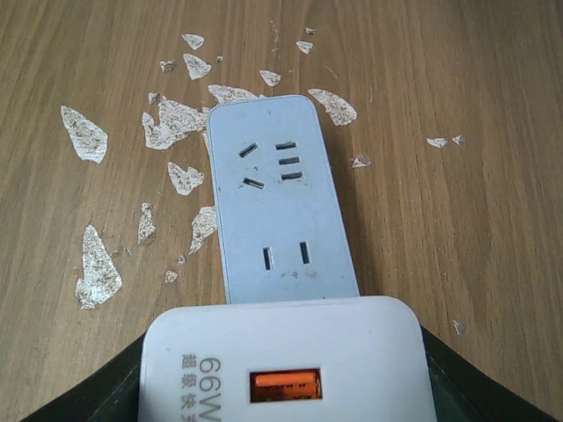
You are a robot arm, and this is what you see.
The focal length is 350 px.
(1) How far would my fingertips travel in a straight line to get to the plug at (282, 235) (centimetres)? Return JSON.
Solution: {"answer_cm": 3.4}
